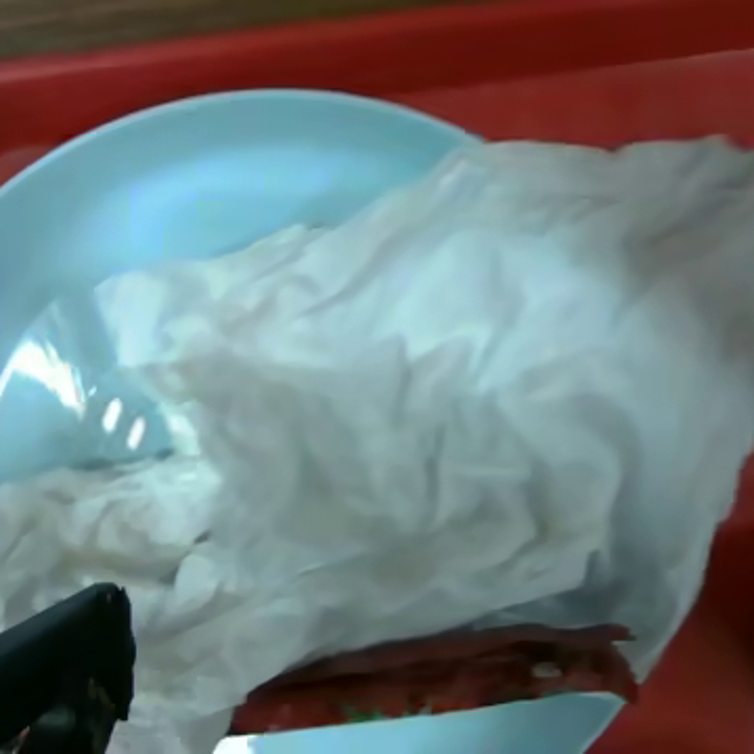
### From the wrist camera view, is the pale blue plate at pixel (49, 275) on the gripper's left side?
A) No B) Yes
B

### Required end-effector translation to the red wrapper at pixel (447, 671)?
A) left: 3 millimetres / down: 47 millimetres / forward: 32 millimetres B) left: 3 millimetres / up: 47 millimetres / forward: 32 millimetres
A

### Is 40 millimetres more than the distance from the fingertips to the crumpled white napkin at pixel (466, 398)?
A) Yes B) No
B

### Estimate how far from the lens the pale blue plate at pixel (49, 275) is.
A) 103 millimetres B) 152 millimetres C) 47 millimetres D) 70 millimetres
B

